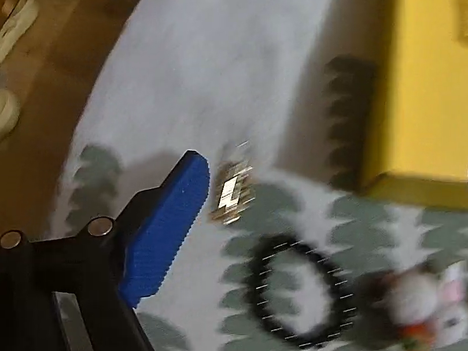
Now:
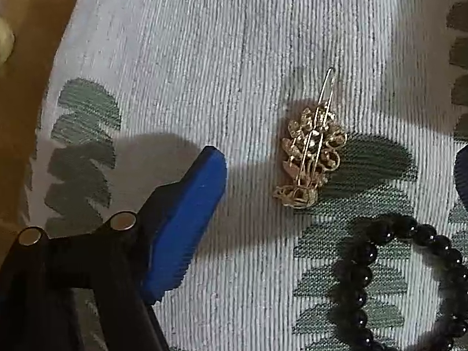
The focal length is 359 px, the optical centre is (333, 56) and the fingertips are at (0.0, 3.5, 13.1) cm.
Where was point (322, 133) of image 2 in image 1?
[242, 180]
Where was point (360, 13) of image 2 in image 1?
[268, 108]
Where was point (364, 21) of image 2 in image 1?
[270, 112]
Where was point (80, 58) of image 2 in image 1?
[95, 129]
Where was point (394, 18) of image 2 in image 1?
[290, 111]
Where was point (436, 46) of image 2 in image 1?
[317, 129]
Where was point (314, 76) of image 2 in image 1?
[238, 146]
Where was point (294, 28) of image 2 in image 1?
[227, 116]
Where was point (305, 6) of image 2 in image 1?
[234, 103]
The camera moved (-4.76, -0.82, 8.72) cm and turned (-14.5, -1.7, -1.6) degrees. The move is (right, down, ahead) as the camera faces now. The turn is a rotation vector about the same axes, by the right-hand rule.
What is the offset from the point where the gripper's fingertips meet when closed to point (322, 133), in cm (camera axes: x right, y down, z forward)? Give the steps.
Same point in image 1: (242, 180)
Lens distortion: too large to triangulate
Depth ≈ 13.2 cm
Right of the camera = (x − centre x) × depth ÷ focal length = (322 − 333) × 13.2 ÷ 359 = -0.4 cm
Down from the camera = (y − centre y) × depth ÷ focal length = (133 − 56) × 13.2 ÷ 359 = 2.8 cm
Offset = (right, down, depth) − fingertips = (-0.4, 2.8, 13.2) − (0.0, 3.5, 13.1) = (-0.4, -0.7, 0.1) cm
Would the fingertips close on that exact spot? yes
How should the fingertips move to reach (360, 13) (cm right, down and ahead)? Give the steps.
Same point in image 1: (268, 108)
Lens distortion: small
With the camera's turn undone = (268, 108) rotated by (14.5, 1.7, 1.6) degrees = (279, 15)
Disparity in x = 279 − 360 = -81 px
Pixels from centre = 279 − 333 = -54 px
Depth = (focal length × move right − pixels from centre × move ahead) ÷ disparity = (359 × (-4.76) − (-54) × 8.72) ÷ (-81) = (-1708.84 − (-470.88)) ÷ (-81) = -1237.96 ÷ (-81) = 15.3 cm
Right of the camera = (x − centre x) × depth ÷ focal length = (360 − 333) × 15.3 ÷ 359 = 1.2 cm
Down from the camera = (y − centre y) × depth ÷ focal length = (13 − 56) × 15.3 ÷ 359 = -1.8 cm
Offset = (right, down, depth) − fingertips = (1.2, -1.8, 15.3) − (0.0, 3.5, 13.1) = (1.2, -5.3, 2.2) cm
Would the fingertips close on that exact spot? no
